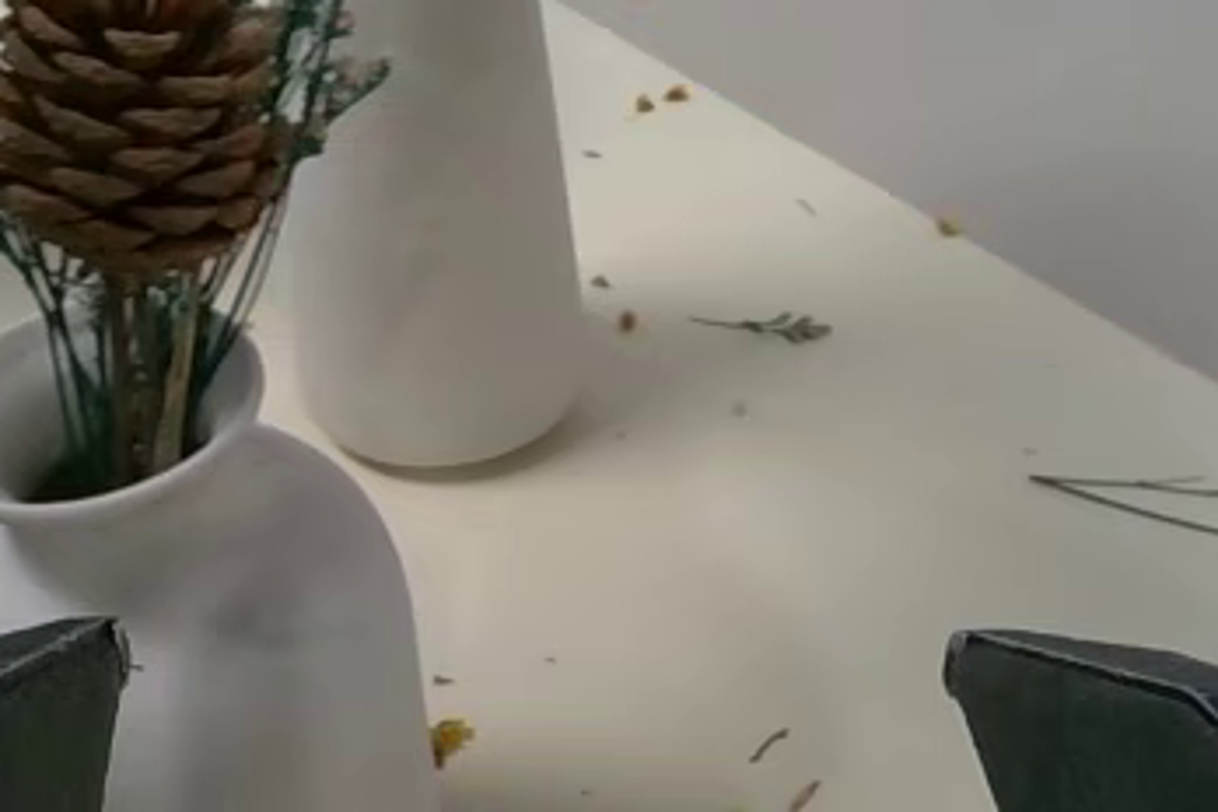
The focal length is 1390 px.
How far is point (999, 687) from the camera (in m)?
0.096
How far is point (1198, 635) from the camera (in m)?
0.323
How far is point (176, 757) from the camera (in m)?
0.193
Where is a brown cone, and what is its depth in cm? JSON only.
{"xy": [127, 145], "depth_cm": 15.8}
